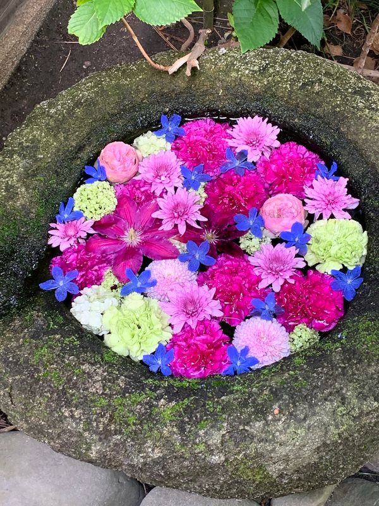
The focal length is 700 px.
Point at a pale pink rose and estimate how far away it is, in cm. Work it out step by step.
Position in the image: (282, 212)
Edge pixels: (264, 219), (302, 205)
Size in the image = √((302 - 264)² + (219 - 205)²) = 40 px
Actual size ≈ 4.3 cm
Depth = focal length × actual size / size in the image = 700 × 4.3 / 40 = 75.2 cm
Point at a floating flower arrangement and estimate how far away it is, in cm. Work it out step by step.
Position in the image: (209, 248)
Edge pixels: (52, 259), (366, 241)
Size in the image = √((366 - 52)² + (259 - 241)²) = 315 px
Actual size ≈ 33.3 cm
Depth = focal length × actual size / size in the image = 700 × 33.3 / 315 = 74.0 cm
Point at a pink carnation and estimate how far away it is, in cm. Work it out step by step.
Position in the image: (233, 286)
Edge pixels: (221, 255), (244, 318)
Size in the image = √((244 - 221)² + (318 - 255)²) = 67 px
Actual size ≈ 7.0 cm
Depth = focal length × actual size / size in the image = 700 × 7.0 / 67 = 73.1 cm
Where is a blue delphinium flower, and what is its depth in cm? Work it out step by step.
Position in the image: (61, 283)
Edge pixels: (40, 283), (77, 285)
Size in the image = √((77 - 40)² + (285 - 283)²) = 37 px
Actual size ≈ 3.9 cm
Depth = focal length × actual size / size in the image = 700 × 3.9 / 37 = 73.8 cm
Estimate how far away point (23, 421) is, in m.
0.67
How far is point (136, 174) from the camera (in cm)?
80.2
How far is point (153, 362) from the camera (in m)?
0.70
